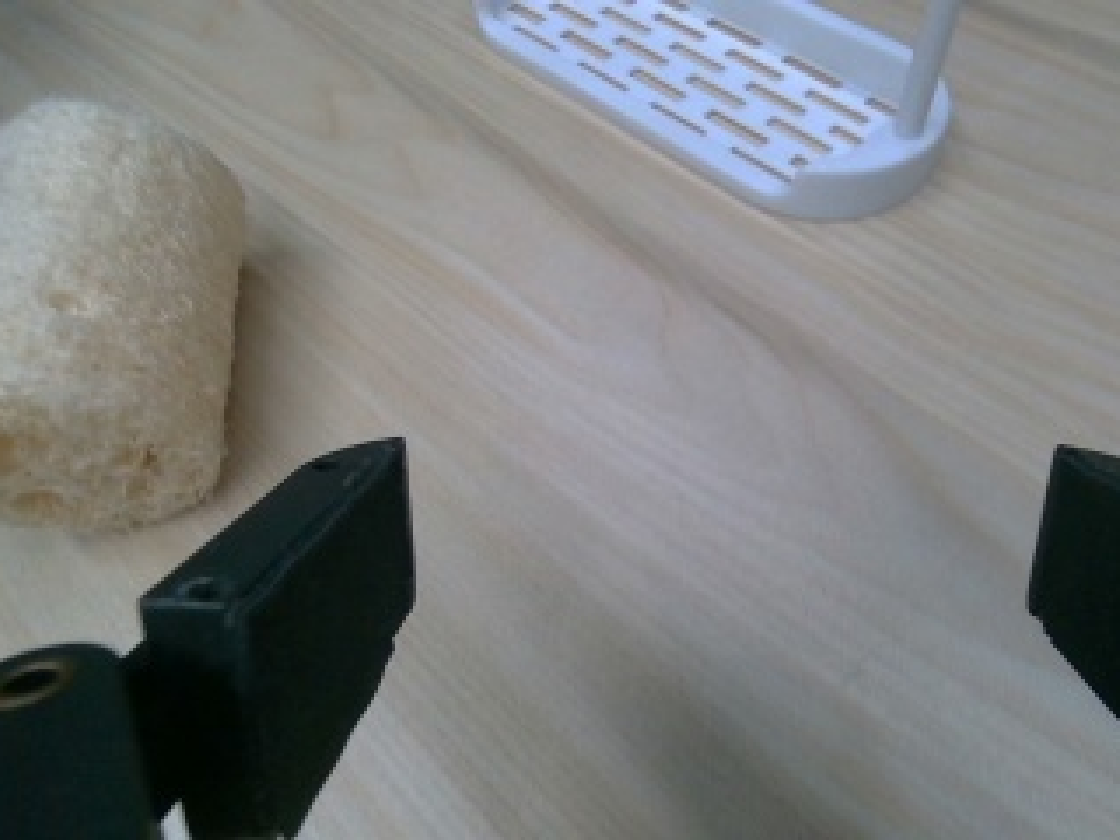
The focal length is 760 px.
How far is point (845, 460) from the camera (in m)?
0.165
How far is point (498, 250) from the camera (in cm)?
20.2
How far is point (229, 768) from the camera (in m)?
0.061
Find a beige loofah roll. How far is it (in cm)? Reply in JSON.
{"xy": [71, 372], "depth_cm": 13.1}
